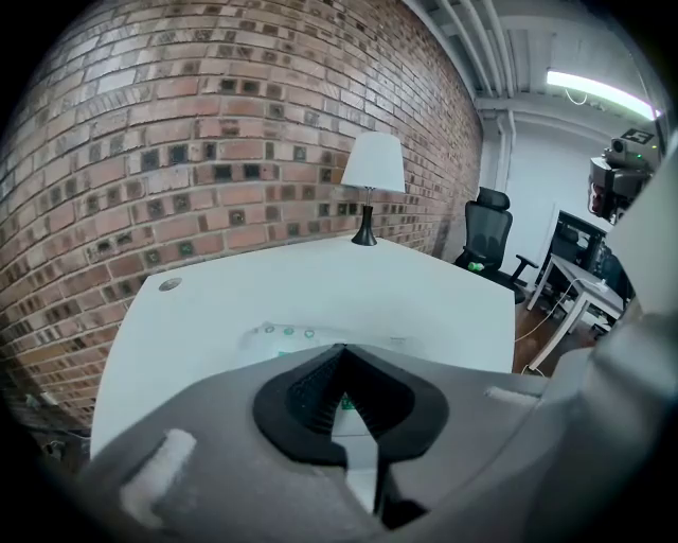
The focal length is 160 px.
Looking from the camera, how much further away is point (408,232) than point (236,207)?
60.2 centimetres.
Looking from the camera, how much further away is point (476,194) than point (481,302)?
172.0 centimetres.
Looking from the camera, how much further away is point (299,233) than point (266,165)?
15.1 centimetres.
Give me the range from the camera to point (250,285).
29.6 centimetres.
